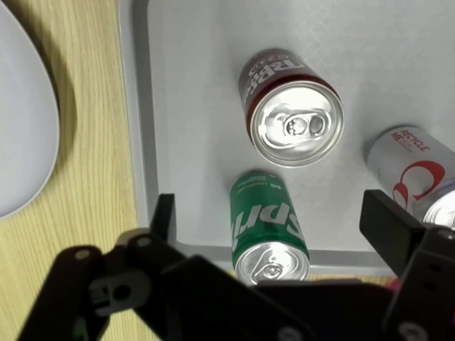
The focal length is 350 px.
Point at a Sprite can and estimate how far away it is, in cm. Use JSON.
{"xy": [269, 229], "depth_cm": 25.0}
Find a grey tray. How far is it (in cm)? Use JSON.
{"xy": [200, 94], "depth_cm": 30.1}
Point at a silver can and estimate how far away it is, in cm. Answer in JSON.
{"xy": [432, 174], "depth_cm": 23.5}
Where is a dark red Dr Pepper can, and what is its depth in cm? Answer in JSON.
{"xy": [290, 106], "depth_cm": 20.2}
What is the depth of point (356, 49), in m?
0.278
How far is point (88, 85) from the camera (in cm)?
30.5
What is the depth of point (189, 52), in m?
0.285
